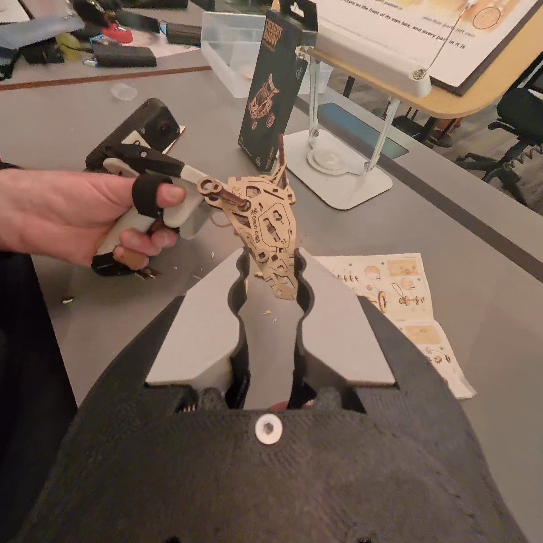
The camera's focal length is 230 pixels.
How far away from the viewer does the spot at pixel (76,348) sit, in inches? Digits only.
8.7
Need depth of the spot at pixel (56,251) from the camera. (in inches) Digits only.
8.2
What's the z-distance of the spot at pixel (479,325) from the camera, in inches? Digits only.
11.5
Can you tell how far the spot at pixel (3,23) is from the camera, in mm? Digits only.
596
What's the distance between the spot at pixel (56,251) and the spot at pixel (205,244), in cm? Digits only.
14.8
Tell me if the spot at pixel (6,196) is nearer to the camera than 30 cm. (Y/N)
Y
